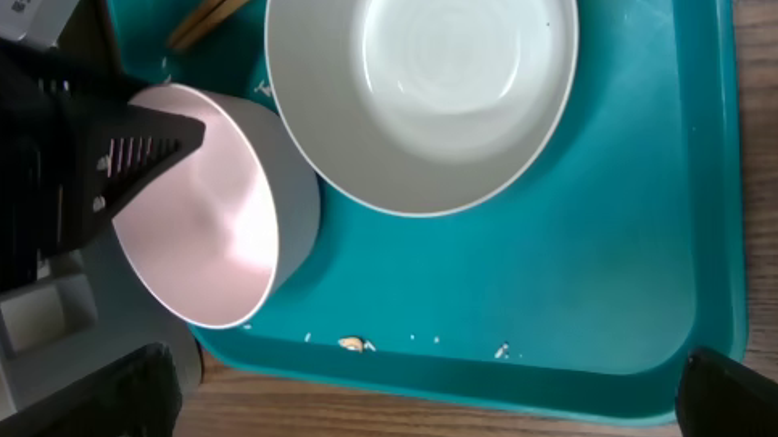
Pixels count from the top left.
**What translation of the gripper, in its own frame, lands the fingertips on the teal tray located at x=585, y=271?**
65 mm right; 52 mm down; 109 mm forward

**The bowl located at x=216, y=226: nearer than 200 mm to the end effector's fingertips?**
no

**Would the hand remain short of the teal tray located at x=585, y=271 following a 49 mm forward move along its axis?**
yes

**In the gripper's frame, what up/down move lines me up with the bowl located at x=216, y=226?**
77 mm down

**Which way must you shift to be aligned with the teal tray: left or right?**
right

